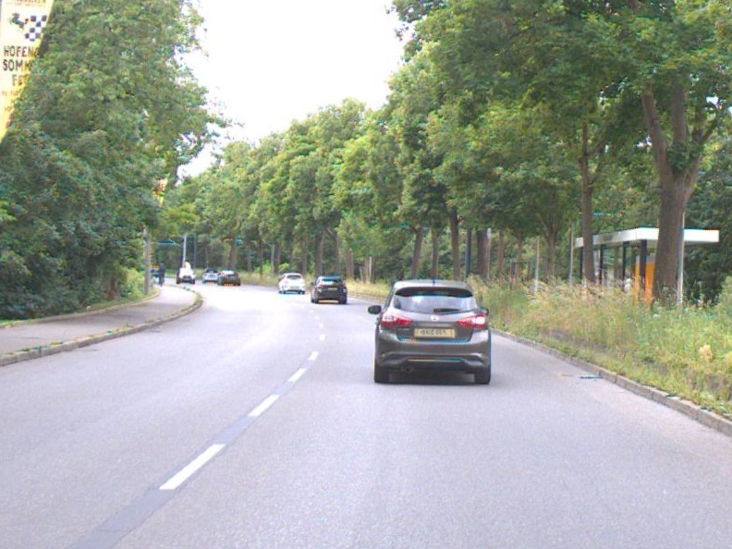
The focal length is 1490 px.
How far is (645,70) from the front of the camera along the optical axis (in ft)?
85.0

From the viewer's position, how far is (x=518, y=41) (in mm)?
29096

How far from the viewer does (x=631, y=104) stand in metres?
31.1

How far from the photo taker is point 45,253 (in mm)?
39890

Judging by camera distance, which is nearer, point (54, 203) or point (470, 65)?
point (470, 65)

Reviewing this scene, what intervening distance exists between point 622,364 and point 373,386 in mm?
4496

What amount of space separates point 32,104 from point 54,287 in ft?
16.5

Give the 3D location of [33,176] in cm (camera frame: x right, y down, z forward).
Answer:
(-876, -247, 4061)

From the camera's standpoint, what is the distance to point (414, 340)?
21590 mm

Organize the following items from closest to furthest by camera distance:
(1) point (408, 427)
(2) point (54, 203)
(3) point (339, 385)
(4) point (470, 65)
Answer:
(1) point (408, 427)
(3) point (339, 385)
(4) point (470, 65)
(2) point (54, 203)

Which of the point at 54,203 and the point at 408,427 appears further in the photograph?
the point at 54,203

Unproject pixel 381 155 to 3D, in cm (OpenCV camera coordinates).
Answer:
(81, -585, 7730)

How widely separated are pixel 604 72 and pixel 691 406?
12.7 meters

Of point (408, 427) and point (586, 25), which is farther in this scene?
point (586, 25)

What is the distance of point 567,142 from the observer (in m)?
37.3

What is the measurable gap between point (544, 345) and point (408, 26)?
821 cm

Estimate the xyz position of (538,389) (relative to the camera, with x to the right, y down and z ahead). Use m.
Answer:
(2.47, 1.57, 21.30)

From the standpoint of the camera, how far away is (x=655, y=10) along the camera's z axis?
27340 mm

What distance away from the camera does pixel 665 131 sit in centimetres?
3454

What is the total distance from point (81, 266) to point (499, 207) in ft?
45.5

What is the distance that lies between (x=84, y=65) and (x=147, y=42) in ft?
6.14

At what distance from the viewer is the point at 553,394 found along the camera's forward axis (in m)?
20.8

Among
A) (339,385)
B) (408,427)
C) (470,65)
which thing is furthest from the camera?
(470,65)
